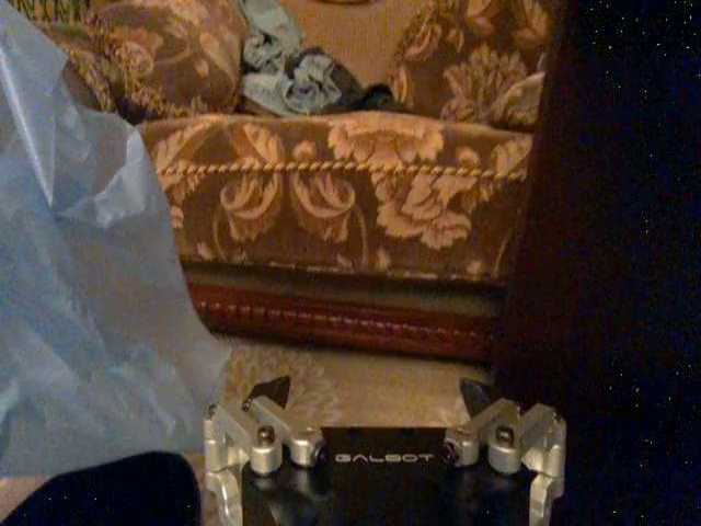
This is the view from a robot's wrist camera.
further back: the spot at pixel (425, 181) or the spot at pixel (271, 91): The spot at pixel (271, 91)
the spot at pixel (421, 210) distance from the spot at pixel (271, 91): 71.7 centimetres
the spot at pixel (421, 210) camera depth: 70.4 centimetres
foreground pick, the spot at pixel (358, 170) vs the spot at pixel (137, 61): The spot at pixel (358, 170)
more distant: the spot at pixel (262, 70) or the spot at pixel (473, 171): The spot at pixel (262, 70)
